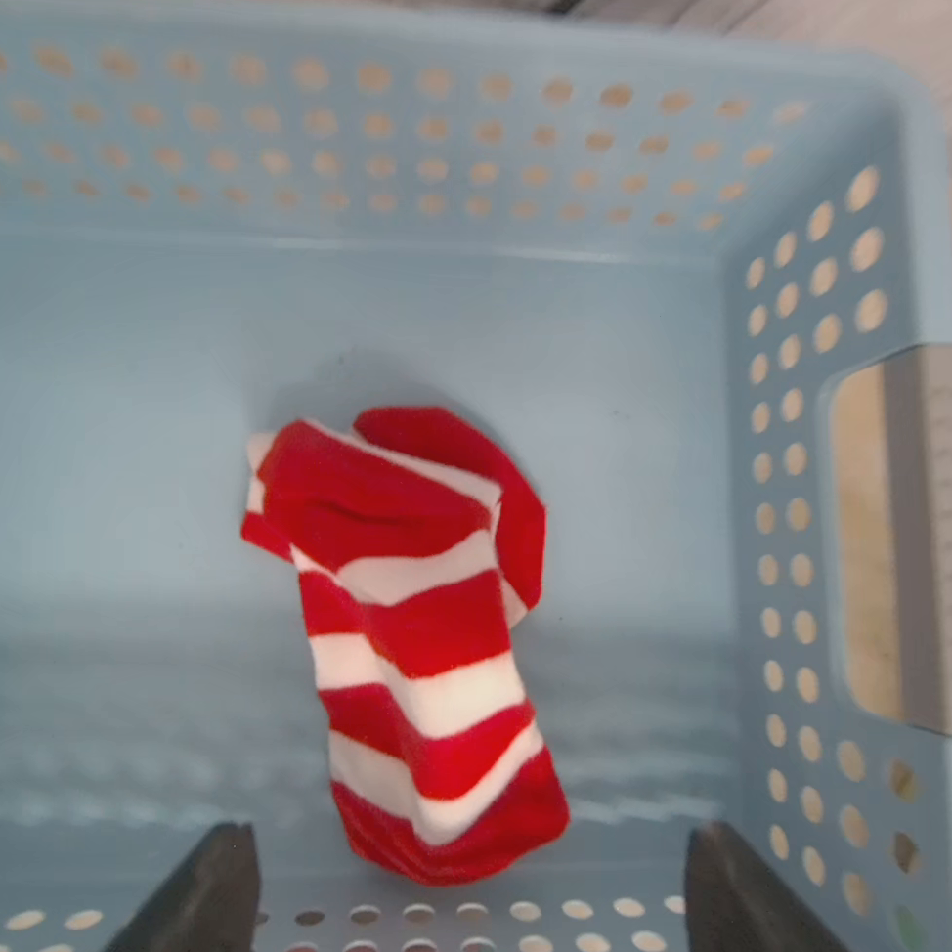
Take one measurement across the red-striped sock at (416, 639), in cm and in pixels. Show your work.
Actual size ≈ 7.2 cm
Edges: (317, 675), (539, 597)
Size in the image = sqrt((539 - 317)^2 + (675 - 597)^2) = 235 px
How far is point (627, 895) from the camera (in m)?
0.188
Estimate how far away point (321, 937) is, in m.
0.167
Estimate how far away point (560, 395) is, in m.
0.219
